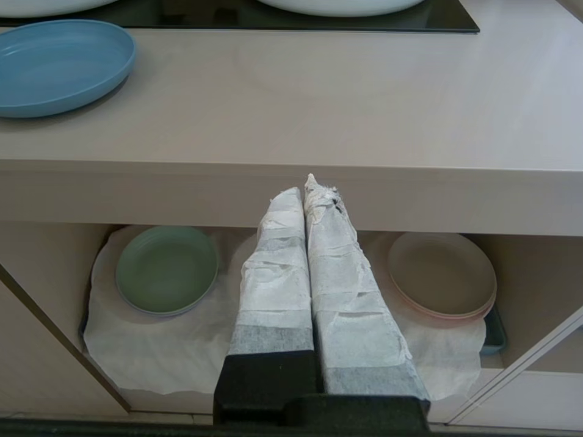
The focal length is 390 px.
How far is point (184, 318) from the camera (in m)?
0.70
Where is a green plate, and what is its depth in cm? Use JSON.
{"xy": [166, 268], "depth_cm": 75.9}
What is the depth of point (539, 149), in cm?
34.4
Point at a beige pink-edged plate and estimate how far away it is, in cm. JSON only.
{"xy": [441, 273], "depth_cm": 72.5}
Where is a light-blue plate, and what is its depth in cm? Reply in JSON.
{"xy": [39, 65], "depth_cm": 44.1}
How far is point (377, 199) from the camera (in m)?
0.35
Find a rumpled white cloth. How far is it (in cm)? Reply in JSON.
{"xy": [166, 352], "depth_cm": 70.2}
